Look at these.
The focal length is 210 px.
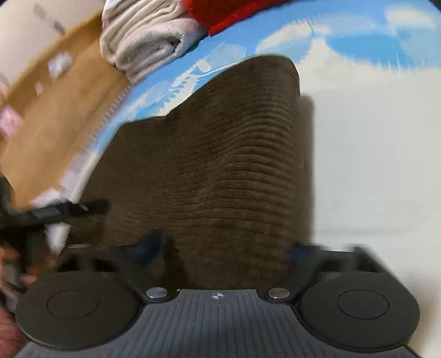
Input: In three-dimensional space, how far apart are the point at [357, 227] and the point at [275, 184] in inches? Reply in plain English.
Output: roughly 3.0 inches
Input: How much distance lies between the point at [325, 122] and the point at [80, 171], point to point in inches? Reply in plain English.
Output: Close to 36.8 inches.
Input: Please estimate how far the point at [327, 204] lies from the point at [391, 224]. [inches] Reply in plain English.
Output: 2.2 inches or so.
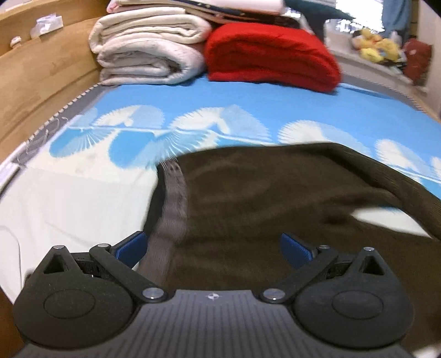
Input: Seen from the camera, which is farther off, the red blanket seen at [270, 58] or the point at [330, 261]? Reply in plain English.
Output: The red blanket seen at [270, 58], it's more distant.
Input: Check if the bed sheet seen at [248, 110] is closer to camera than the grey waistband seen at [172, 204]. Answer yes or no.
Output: No.
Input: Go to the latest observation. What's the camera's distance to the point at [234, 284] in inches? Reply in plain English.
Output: It's 10.1 inches away.
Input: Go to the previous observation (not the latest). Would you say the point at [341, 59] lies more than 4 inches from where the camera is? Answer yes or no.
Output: Yes.
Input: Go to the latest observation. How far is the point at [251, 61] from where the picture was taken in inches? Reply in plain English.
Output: Close to 28.1 inches.
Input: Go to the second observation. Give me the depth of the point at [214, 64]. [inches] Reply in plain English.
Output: 29.9 inches or so.
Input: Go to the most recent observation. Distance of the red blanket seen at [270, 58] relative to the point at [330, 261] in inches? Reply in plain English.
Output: Straight line: 32.2 inches.
